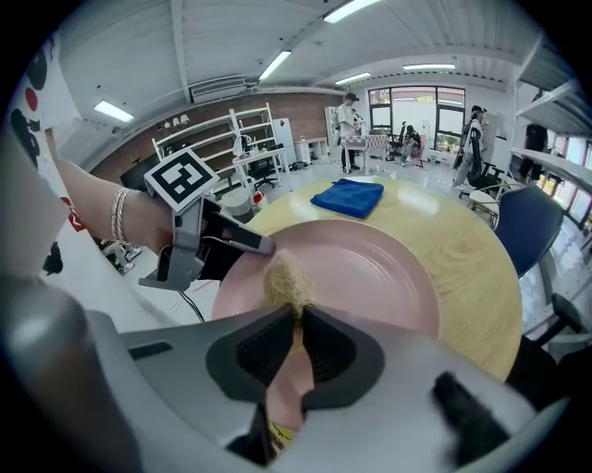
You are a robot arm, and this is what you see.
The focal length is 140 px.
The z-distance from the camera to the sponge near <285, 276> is 13 centimeters.
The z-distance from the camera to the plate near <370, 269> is 18 centimeters.
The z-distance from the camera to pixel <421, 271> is 14 centimeters.
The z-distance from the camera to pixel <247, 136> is 232 centimeters.
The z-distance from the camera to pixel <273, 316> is 8 centimeters.
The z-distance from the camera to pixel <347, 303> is 15 centimeters.
